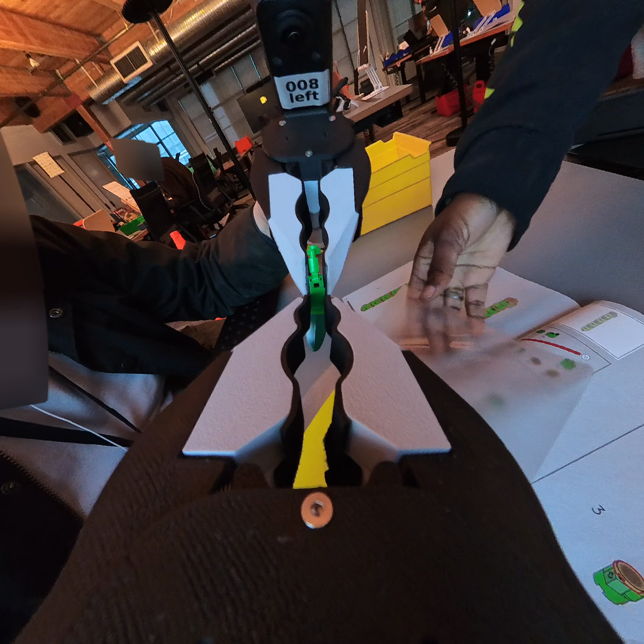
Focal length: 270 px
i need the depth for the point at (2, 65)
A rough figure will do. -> 4.01 m.
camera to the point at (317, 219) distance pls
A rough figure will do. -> 0.24 m.
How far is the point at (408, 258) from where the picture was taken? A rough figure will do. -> 0.41 m.
